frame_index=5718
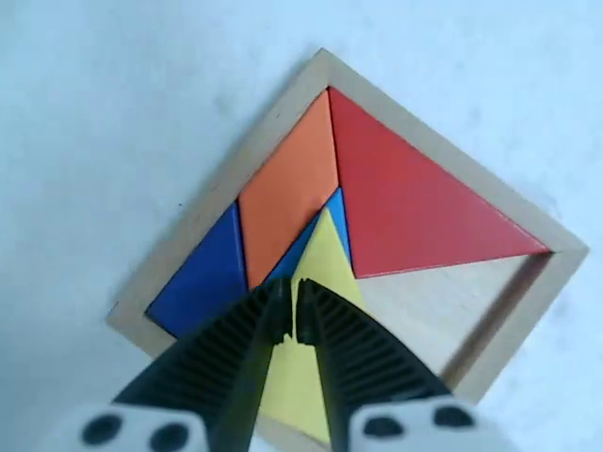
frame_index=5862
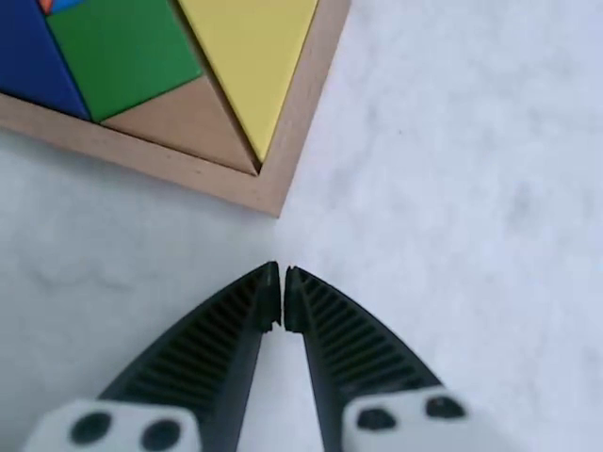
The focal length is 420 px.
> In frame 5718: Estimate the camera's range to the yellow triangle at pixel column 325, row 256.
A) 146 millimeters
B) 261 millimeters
A
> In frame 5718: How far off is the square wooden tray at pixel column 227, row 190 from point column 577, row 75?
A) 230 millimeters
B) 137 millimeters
B
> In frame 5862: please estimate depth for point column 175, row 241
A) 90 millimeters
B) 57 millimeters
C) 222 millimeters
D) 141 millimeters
D
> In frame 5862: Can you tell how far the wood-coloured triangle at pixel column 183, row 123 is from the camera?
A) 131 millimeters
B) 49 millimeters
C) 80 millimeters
A
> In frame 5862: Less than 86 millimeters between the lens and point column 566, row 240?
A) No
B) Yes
A
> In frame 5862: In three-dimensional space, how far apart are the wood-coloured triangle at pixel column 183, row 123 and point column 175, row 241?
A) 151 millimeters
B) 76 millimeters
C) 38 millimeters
C
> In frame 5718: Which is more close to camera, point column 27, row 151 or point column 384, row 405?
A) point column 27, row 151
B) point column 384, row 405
B
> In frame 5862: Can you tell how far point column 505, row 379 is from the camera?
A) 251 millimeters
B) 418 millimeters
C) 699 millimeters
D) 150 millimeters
D
